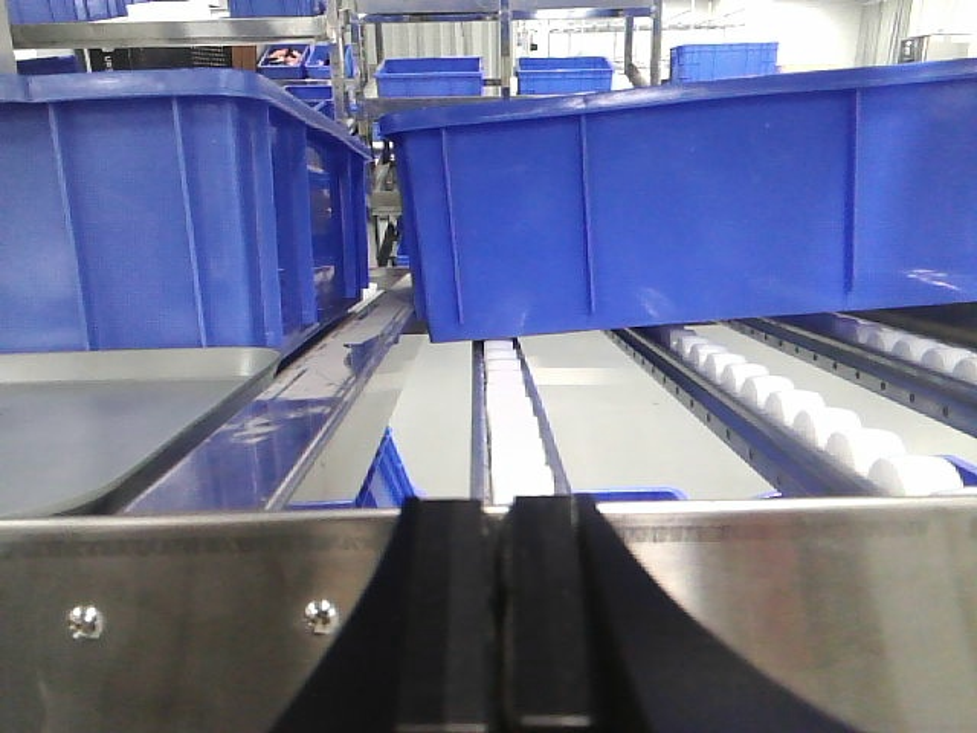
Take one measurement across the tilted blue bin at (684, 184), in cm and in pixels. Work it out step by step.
True span: about 16.9 cm
Opposite edges: (677, 89), (695, 320)
Apparent span = sqrt((695 - 677)^2 + (320 - 89)^2) = 232 px
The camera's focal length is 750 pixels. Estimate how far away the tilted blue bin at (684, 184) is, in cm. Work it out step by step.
Depth = focal length * true span / apparent span = 750 * 16.9 / 232 = 54.6 cm
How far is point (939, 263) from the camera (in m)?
0.555
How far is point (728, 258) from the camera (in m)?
0.561
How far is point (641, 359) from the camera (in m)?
0.619
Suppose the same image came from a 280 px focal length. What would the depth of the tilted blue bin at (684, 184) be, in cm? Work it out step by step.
Depth = focal length * true span / apparent span = 280 * 16.9 / 232 = 20.4 cm
